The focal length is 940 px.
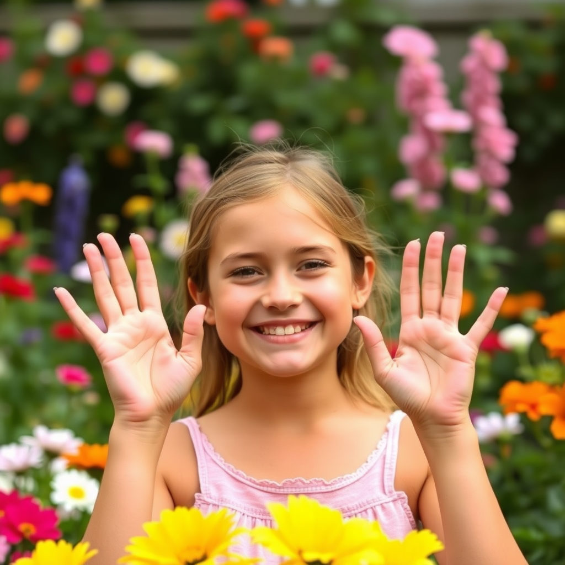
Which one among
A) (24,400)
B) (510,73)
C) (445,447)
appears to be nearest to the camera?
(445,447)

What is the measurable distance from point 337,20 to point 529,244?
117 centimetres

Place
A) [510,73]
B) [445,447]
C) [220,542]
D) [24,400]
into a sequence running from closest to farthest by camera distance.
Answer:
[220,542] → [445,447] → [24,400] → [510,73]

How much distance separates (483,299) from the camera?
114 inches

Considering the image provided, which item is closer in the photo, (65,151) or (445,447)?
(445,447)

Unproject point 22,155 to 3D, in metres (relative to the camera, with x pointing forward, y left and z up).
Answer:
(3.99, 1.10, 0.54)

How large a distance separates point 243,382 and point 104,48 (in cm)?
271

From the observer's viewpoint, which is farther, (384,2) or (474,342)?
(384,2)

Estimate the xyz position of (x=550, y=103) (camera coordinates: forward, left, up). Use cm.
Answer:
(369, -105, 70)

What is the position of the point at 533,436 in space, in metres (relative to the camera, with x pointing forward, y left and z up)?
(2.82, -0.75, -0.46)

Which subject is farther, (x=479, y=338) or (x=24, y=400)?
(x=24, y=400)

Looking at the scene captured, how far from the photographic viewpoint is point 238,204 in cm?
144

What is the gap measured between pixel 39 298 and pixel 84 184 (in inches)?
17.7

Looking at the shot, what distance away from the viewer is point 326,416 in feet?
4.90

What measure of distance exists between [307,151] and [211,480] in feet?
2.00

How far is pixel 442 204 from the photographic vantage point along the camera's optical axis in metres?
3.69

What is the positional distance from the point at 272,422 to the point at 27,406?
1.18m

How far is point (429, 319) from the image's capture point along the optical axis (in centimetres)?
132

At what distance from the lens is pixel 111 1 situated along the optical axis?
13.7 ft

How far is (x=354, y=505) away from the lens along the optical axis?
4.65ft

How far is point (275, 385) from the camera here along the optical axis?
148 cm

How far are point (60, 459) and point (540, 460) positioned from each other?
3.13ft

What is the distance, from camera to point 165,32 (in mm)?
4078
